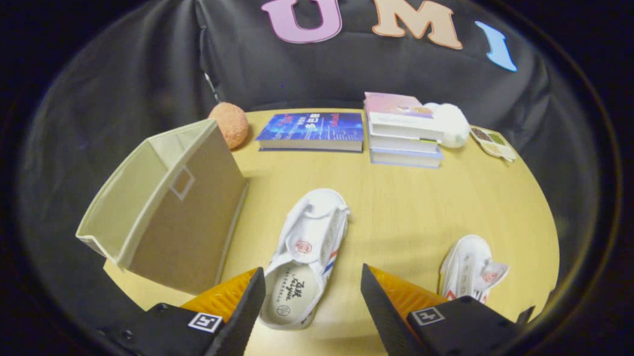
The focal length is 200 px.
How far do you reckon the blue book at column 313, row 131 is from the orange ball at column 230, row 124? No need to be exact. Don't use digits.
twenty-three centimetres
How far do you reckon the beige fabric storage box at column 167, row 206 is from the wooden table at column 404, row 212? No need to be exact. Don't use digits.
thirty-five centimetres
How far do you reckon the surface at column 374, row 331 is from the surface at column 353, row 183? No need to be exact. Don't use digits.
twenty-nine centimetres
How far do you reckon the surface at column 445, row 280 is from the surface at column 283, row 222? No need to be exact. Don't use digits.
twenty-eight centimetres
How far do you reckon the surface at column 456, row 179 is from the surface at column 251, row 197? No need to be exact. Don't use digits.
forty-four centimetres
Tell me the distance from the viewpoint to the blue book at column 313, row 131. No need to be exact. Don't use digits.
forty-eight centimetres
